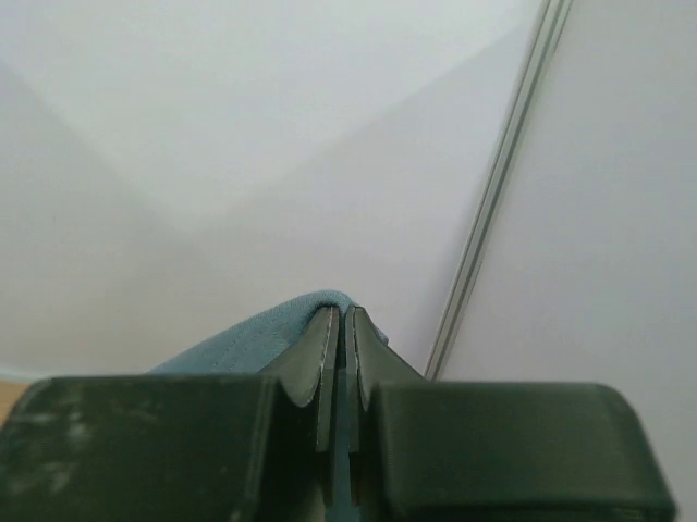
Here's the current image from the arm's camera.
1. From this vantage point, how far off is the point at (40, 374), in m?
0.935 m.
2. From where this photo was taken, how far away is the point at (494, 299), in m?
0.761 m.
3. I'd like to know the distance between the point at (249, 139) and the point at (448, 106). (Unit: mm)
357 mm.
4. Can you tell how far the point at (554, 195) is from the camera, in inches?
24.9 in.
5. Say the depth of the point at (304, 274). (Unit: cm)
86.6 cm.
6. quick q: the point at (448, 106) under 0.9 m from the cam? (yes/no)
Yes.
